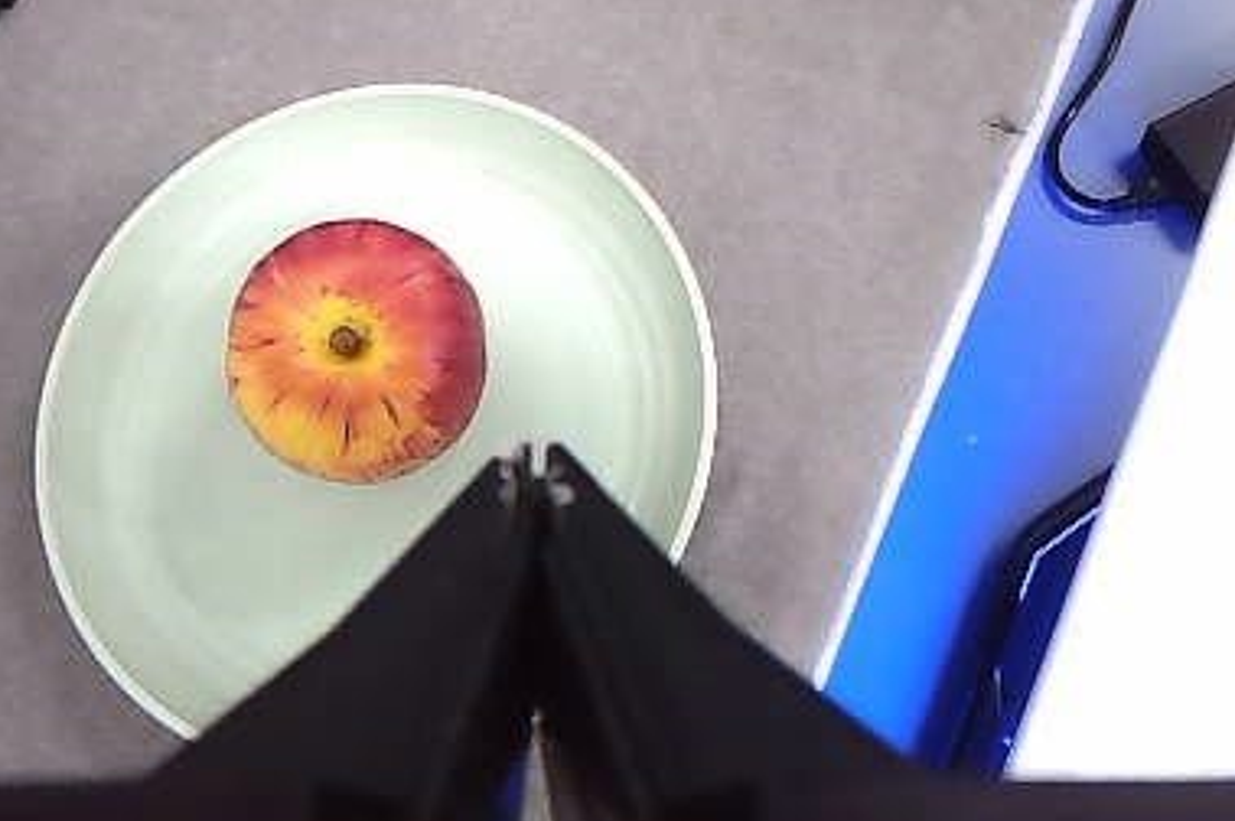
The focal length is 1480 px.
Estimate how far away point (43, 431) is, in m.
0.440
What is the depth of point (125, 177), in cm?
49.9
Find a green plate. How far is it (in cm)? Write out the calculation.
Location: (206, 561)
Endpoints: (37, 494), (683, 257)
Span in pixels = sqrt((683 - 37)**2 + (494 - 257)**2) = 688 px
True span ~ 20.1 cm
Distance from the camera = focal length * true span / span in pixels = 1480 * 20.1 / 688 = 43.2 cm
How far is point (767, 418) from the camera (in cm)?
42.5
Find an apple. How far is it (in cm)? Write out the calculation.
Location: (353, 333)
Endpoints: (355, 219), (355, 480)
Span in pixels = 480 - 219 = 261 px
True span ~ 7.3 cm
Distance from the camera = focal length * true span / span in pixels = 1480 * 7.3 / 261 = 41.4 cm
